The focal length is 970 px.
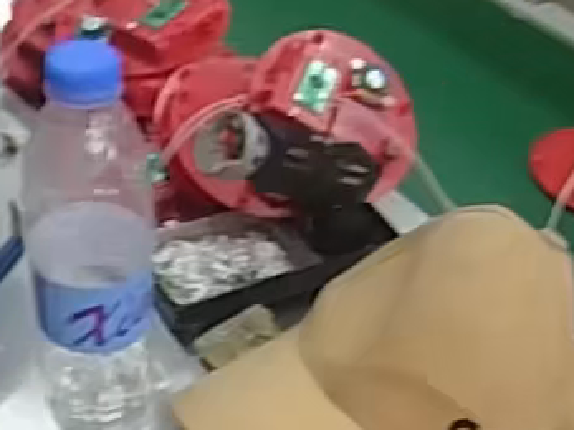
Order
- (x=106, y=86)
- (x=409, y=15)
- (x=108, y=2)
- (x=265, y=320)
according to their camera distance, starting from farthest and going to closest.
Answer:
(x=409, y=15) → (x=108, y=2) → (x=265, y=320) → (x=106, y=86)

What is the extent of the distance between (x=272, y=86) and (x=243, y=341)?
178 mm

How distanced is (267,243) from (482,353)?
19.3 centimetres

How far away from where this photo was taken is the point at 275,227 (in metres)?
0.630

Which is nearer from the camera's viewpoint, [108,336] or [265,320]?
[108,336]

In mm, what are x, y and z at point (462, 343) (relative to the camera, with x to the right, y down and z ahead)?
(86, 63, 473)

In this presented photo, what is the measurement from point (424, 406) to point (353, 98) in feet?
0.840

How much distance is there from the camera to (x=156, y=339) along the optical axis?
0.564 metres

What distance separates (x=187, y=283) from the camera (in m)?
0.593

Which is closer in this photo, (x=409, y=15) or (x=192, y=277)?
(x=192, y=277)

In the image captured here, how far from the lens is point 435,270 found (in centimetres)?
50.2

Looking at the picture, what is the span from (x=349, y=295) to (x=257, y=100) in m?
0.172

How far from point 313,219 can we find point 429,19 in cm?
40.7

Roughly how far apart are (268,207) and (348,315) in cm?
13.4

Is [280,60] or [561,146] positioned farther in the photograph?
[561,146]

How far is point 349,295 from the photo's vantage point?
525mm

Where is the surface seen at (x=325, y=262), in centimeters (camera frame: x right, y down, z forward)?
(2.4, 3.0, 61.2)

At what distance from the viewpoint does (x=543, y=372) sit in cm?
47.1

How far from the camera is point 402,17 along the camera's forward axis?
97.9cm

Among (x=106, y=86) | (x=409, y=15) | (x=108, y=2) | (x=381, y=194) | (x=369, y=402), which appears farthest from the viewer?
(x=409, y=15)

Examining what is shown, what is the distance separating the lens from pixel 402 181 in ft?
2.190

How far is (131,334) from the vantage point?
1.618 feet

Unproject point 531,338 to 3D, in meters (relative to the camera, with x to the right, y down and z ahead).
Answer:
(0.120, 0.061, 0.474)
